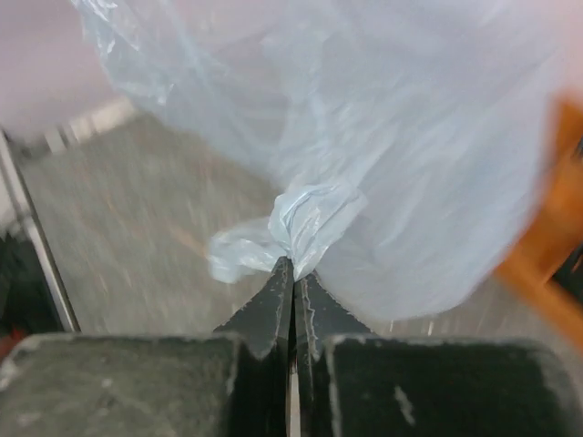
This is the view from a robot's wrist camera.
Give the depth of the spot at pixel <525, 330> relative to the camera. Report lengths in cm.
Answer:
43.1 centimetres
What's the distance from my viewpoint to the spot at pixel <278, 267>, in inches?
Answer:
5.1 inches
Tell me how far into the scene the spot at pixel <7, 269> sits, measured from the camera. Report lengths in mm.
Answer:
393 millimetres
